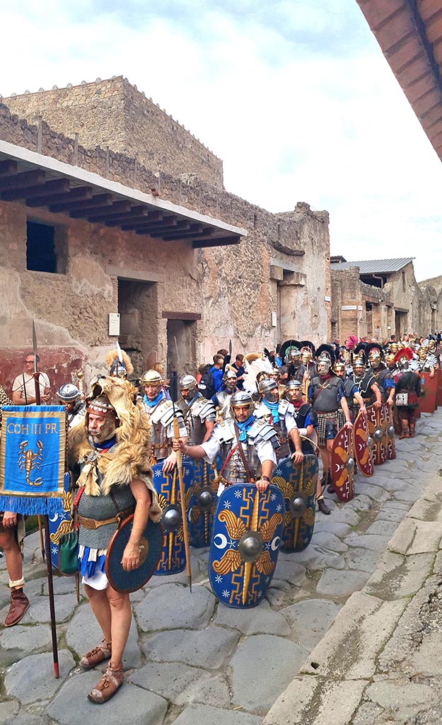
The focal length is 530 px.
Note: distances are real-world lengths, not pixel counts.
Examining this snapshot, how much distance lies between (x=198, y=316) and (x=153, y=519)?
26.9 feet

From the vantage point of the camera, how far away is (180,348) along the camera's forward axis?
36.0ft

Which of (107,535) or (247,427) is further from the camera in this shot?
(247,427)

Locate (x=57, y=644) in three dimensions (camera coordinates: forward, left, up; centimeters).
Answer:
(325, 100, -172)

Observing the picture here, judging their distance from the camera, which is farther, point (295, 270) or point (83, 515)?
point (295, 270)

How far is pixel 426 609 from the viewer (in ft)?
11.0

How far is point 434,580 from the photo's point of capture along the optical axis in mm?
3738

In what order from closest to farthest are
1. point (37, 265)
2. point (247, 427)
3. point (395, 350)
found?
point (247, 427), point (37, 265), point (395, 350)

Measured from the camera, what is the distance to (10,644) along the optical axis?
10.7ft

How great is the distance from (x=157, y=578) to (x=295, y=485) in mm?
1303

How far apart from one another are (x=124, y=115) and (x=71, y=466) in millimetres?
15839

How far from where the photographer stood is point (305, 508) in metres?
4.41

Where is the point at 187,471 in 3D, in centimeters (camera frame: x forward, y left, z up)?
(425, 27, -88)

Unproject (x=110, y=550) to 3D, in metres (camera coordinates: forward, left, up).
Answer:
(2.67, 0.56, -0.95)

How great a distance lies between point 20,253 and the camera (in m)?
7.12

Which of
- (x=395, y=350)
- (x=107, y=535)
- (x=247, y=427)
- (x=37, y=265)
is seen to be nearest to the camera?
(x=107, y=535)

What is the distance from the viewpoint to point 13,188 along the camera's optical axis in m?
6.42

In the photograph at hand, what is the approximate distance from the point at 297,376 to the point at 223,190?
5333 mm

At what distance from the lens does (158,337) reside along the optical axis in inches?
381

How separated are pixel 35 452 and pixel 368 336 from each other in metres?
21.0

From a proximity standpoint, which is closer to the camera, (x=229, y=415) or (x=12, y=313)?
(x=229, y=415)

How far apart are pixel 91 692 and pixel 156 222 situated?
7046 mm

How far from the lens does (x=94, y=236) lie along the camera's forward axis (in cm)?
830
